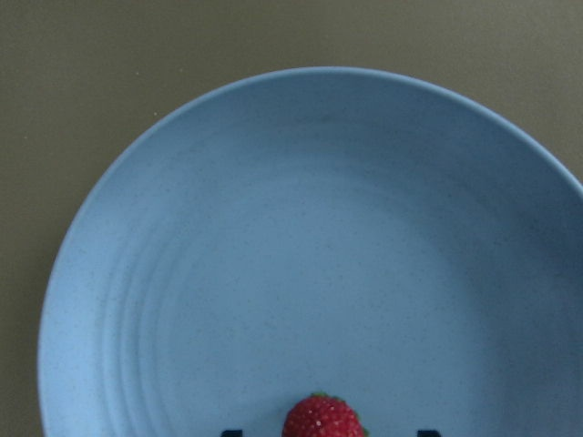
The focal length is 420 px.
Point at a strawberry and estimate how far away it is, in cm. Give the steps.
Location: (322, 414)
Edge pixels: (287, 415), (357, 415)
Apparent size = 357 - 287 = 70 px
True size ≈ 2.8 cm
Depth = focal length · true size / apparent size = 420 · 2.8 / 70 = 16.8 cm
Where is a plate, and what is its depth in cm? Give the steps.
Location: (347, 232)
Edge pixels: (310, 68), (310, 391)
Apparent size = 391 - 68 = 323 px
True size ≈ 13.1 cm
Depth = focal length · true size / apparent size = 420 · 13.1 / 323 = 17.0 cm
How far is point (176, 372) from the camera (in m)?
0.189
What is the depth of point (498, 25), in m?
0.172
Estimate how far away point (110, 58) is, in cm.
21.3
